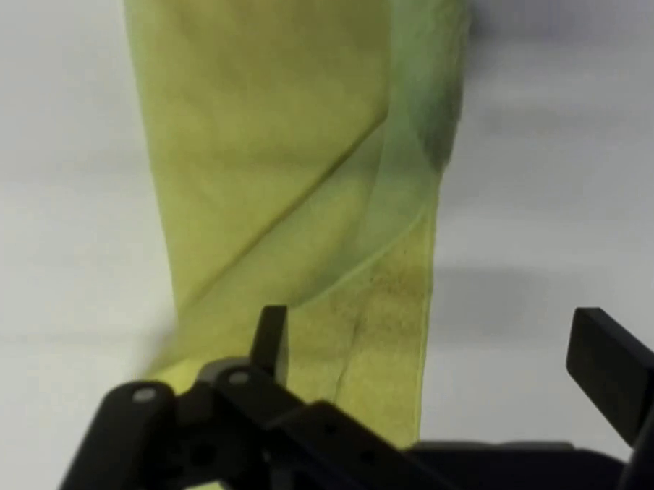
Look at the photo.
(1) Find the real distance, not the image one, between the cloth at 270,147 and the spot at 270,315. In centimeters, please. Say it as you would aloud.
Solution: Eleven centimetres
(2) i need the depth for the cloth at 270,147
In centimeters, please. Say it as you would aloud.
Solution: Twenty-three centimetres
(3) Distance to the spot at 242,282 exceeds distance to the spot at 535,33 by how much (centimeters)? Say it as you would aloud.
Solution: Five centimetres
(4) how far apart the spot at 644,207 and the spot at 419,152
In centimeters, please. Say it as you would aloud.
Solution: Eleven centimetres
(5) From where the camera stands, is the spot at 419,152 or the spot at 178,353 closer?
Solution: The spot at 419,152
